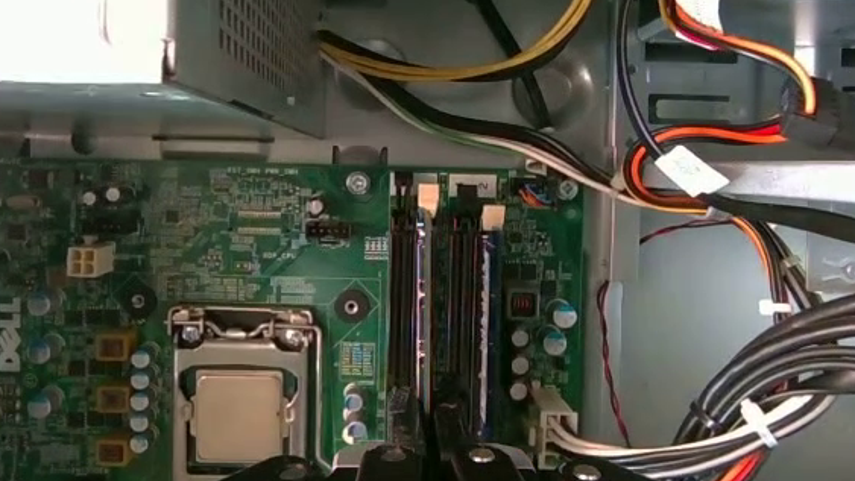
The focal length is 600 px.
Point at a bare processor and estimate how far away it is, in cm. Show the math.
Pixel: (242, 418)
Opposite edges: (190, 418), (281, 418)
Span in the image = 281 - 190 = 91 px
Physical span: about 3.2 cm
Distance from the camera = focal length * physical span / span in the image = 600 * 3.2 / 91 = 21.1 cm
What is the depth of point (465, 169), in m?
0.209
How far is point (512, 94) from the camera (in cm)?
21.6
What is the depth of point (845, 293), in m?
0.156
